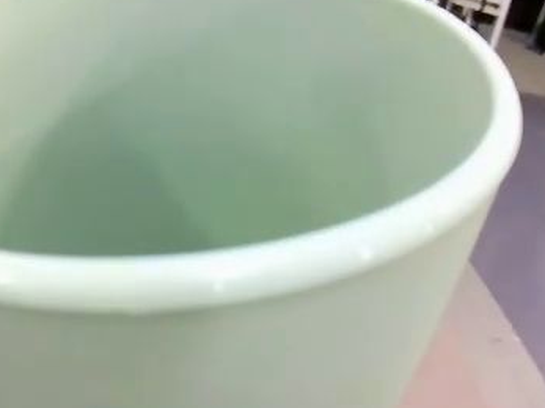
What's the distance from my viewpoint to the surface at <525, 251> (metres)? Answer in a sentence.
The distance from the camera to the surface at <525, 251> comes out to 2.27 meters.
The surface at <536, 58>: more than 2.7 meters from the lens or not?
Yes.
Camera-to-surface at <492, 11> range (metres)? Tell me briefly.
The depth of the surface at <492, 11> is 3.08 meters.
How far from the camera would you say the surface at <495, 357> is (metres)? Answer in a sentence.
The distance between the lens and the surface at <495, 357> is 1.78 meters.
Say how far the surface at <495, 357> is from the surface at <489, 374>. Report lengths in metres. Answer in a sentence.
The 3D distance between the surface at <495, 357> and the surface at <489, 374> comes to 0.09 meters.
Please determine how far apart the surface at <536, 58> and the surface at <525, 251> are. Report lengths in metres. Answer in a sentence.
The segment joining the surface at <536, 58> and the surface at <525, 251> has a length of 2.87 meters.
What is the distance between the camera and the surface at <489, 374> (metres)? Answer in a sentence.
The distance from the camera to the surface at <489, 374> is 1.71 meters.
